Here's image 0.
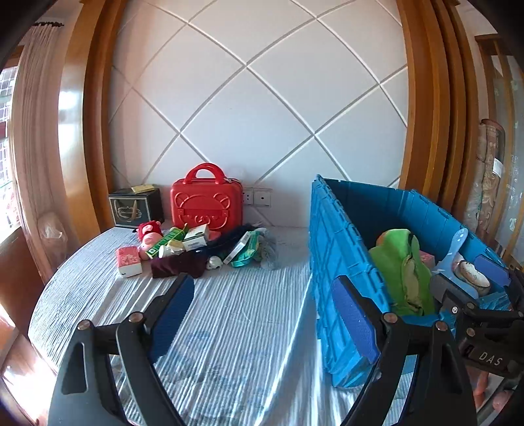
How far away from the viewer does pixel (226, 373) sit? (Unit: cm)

34

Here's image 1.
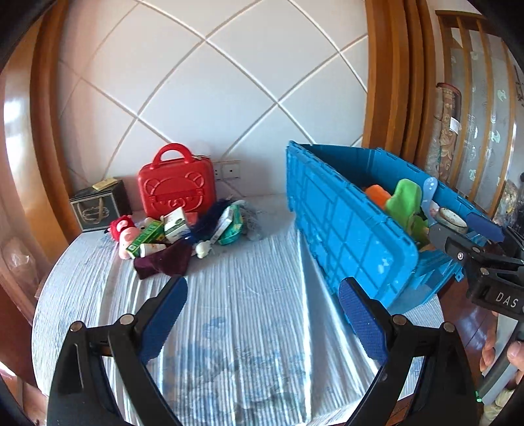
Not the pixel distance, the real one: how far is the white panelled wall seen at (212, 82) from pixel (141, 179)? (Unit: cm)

47

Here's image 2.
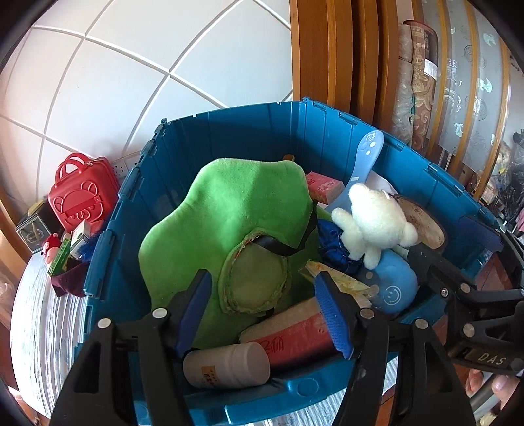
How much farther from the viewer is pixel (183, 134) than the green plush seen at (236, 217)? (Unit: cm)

32

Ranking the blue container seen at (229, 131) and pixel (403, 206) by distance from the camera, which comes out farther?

blue container seen at (229, 131)

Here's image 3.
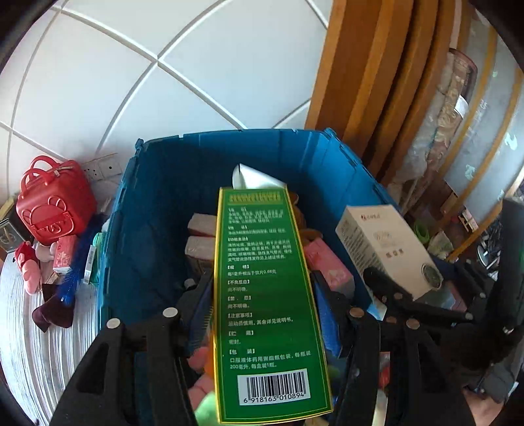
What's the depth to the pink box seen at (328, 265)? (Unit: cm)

34

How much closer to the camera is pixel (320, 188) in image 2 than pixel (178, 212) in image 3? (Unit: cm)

7

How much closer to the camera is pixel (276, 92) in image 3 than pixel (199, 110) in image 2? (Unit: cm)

11

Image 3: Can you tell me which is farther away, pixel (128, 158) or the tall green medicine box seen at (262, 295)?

pixel (128, 158)

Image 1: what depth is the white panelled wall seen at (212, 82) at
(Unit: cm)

65

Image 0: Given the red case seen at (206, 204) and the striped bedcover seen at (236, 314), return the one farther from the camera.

red case

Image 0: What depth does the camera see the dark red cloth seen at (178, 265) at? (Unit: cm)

59

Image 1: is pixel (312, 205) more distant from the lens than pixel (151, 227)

no

